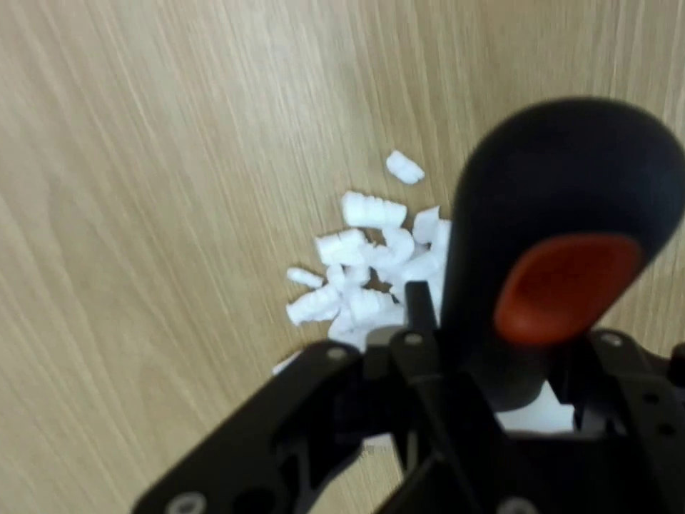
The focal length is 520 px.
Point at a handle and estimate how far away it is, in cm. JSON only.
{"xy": [574, 188], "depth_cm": 7.9}
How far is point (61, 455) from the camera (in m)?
0.32
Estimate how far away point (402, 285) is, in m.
0.27
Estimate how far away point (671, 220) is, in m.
0.08
